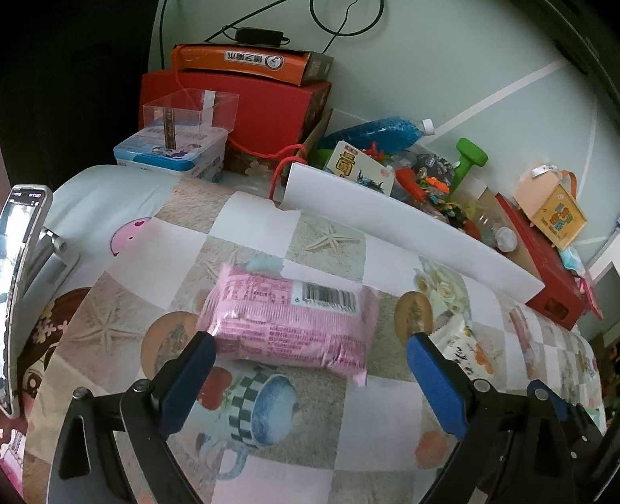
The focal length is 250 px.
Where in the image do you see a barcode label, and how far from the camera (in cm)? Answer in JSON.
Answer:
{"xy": [326, 297], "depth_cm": 13.4}

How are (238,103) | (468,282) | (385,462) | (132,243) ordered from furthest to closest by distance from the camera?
(238,103) > (468,282) > (132,243) > (385,462)

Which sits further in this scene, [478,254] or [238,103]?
[238,103]

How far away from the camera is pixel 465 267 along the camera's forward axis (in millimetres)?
256

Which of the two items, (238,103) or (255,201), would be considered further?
(238,103)

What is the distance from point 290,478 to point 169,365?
91 mm

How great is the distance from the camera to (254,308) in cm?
12.0

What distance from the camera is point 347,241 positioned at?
20.6 centimetres

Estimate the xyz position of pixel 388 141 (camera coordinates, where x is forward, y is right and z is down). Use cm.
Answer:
(40.3, 14.3, -20.4)

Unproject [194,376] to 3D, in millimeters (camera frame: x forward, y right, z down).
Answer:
(81, -46, 49)

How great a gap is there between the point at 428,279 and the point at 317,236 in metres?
0.110

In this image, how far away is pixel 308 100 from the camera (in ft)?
0.927

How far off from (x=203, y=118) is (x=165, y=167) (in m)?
0.071

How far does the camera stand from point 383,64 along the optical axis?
0.366 m

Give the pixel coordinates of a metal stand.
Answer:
[15, 288]

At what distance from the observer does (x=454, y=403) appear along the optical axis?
0.199 feet

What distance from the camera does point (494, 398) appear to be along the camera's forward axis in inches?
2.10

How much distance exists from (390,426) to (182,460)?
128 millimetres

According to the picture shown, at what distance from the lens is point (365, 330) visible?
0.443ft
